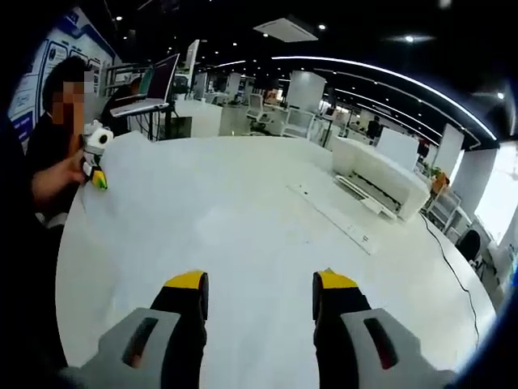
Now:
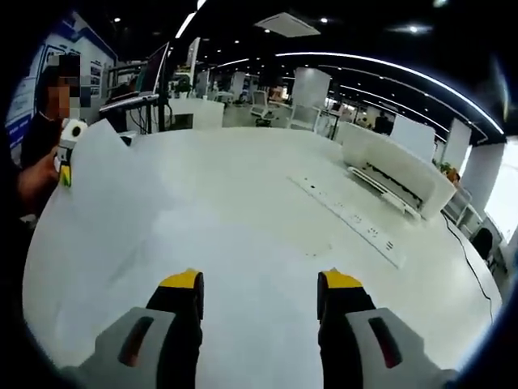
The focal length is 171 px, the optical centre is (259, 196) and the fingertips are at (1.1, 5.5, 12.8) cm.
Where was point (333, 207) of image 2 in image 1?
[323, 210]
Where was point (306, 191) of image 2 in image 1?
[299, 197]
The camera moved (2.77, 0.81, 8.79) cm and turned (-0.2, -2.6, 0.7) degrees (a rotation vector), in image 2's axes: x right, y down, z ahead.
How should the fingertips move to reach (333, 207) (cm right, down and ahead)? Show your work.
In image 1: (323, 210)
Lens distortion: small
With the camera's turn undone = (323, 210) rotated by (0.2, 2.6, -0.7) degrees = (332, 209)
Parallax in y = 209 - 207 = 2 px, too small to triangulate
Depth by eye ~ 30.6 cm
Right of the camera ~ 14.1 cm
Down from the camera ~ 2.0 cm
Offset = (right, down, depth) - fingertips = (14.1, 2.0, 30.6) - (1.1, 5.5, 12.8) = (13.0, -3.5, 17.8) cm
Between the fingers? no
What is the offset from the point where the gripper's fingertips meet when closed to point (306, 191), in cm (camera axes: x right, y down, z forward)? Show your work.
In image 1: (299, 197)
Lens distortion: small
With the camera's turn undone = (299, 197) rotated by (0.2, 2.6, -0.7) degrees = (307, 196)
Parallax in y = 196 - 191 = 5 px, too small to triangulate
Depth by eye ~ 33.9 cm
Right of the camera ~ 9.5 cm
Down from the camera ~ -1.0 cm
Offset = (right, down, depth) - fingertips = (9.5, -1.0, 33.9) - (1.1, 5.5, 12.8) = (8.4, -6.5, 21.1) cm
Between the fingers? no
